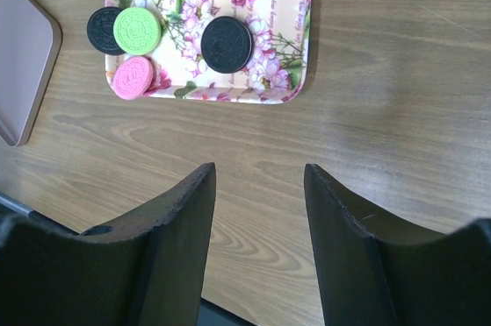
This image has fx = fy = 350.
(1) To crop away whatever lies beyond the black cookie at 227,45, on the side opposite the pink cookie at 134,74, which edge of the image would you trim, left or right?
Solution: right
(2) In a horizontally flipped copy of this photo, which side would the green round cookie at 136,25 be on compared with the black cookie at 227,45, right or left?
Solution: right
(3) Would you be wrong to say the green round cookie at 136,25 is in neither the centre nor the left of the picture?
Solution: yes
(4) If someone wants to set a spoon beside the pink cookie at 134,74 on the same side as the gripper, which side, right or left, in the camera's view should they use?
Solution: right
